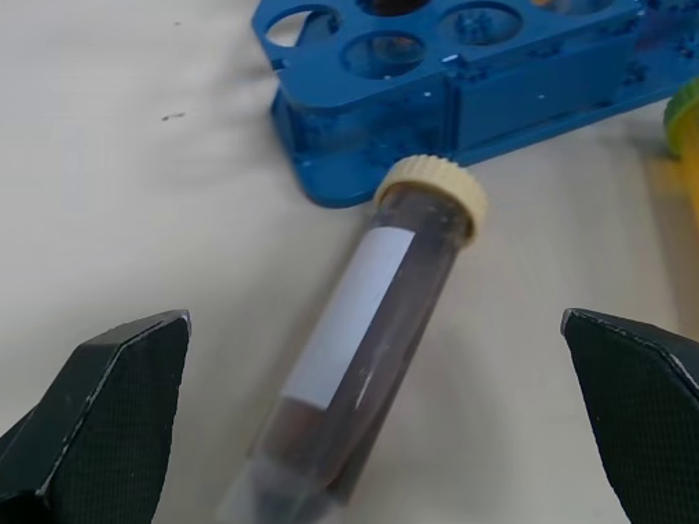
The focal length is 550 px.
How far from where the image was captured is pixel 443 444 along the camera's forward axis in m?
0.145

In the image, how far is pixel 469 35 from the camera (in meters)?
0.190

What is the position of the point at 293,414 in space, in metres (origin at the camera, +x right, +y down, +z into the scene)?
(-0.013, 0.037, 0.130)

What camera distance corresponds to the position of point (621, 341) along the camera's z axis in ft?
0.274

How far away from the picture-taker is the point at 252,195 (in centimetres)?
20.9

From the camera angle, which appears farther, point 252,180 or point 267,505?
point 252,180

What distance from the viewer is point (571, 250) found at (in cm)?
18.5

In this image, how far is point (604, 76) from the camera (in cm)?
20.3

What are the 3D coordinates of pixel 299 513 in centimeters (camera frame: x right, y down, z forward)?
(-1.1, 5.6, 11.8)

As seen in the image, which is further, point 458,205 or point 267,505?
point 458,205

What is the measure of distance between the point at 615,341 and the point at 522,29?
0.130 metres

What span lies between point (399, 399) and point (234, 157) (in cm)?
12.2

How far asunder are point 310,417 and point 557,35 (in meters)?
0.141

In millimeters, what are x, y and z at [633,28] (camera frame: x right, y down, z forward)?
(95, -79, 189)

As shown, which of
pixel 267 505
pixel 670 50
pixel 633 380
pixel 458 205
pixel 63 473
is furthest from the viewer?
pixel 670 50

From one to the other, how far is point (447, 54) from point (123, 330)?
0.449 ft

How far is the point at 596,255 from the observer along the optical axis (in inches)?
7.17

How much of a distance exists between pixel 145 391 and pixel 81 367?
0.47 inches

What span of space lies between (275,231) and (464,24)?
9.7 centimetres

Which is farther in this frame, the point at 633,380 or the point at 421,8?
the point at 421,8

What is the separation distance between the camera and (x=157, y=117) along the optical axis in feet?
0.791

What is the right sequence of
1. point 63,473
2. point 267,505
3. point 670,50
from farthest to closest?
point 670,50 > point 267,505 > point 63,473

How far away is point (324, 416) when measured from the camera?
128 mm
